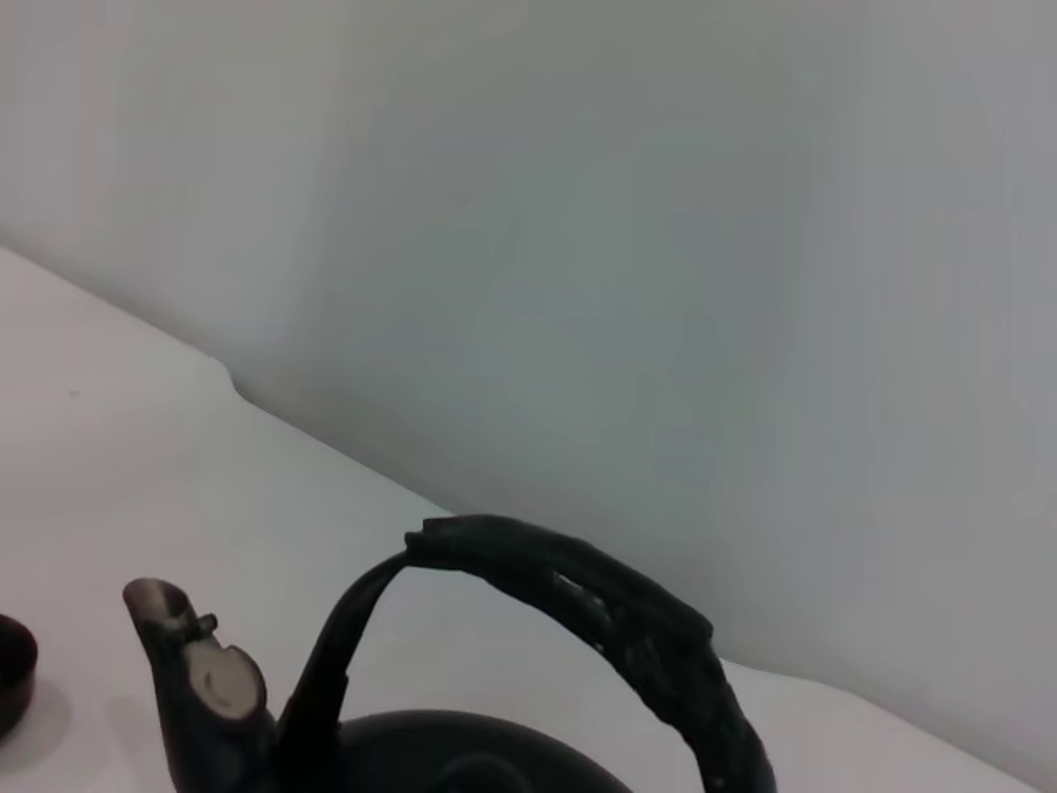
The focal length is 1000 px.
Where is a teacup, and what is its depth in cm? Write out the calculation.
Pixel: (14, 669)
Endpoints: (18, 622), (18, 722)
Span in pixels = 722 − 622 = 100 px
Actual span ≈ 3.4 cm
Distance from the camera = focal length × actual span ÷ span in pixels = 1000 × 3.4 ÷ 100 = 34.0 cm
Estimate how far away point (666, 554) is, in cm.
45.5
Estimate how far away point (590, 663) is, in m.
0.406
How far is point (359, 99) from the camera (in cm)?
51.7
